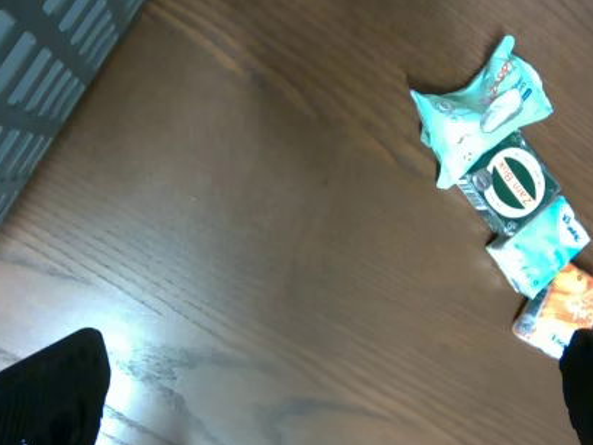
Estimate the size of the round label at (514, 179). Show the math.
Actual size ≈ 5.6 cm
Opposite edges: (514, 148), (514, 218)
Size in the image = 218 - 148 = 70 px
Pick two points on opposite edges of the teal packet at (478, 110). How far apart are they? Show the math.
Actual size ≈ 10.6 cm
Opposite edges: (424, 142), (538, 76)
Size in the image = √((538 - 424)² + (142 - 76)²) = 132 px
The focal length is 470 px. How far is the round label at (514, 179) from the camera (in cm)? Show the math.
Distance = focal length × actual size / size in the image = 470 × 5.6 / 70 = 37.6 cm
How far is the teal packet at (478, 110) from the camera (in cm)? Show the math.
Distance = focal length × actual size / size in the image = 470 × 10.6 / 132 = 37.7 cm
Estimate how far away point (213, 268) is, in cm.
34.4
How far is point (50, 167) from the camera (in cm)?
31.8
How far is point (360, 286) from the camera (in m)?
0.371
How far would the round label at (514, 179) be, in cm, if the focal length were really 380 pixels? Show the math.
Distance = focal length × actual size / size in the image = 380 × 5.6 / 70 = 30.4 cm
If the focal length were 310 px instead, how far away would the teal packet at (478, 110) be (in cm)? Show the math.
Distance = focal length × actual size / size in the image = 310 × 10.6 / 132 = 24.9 cm
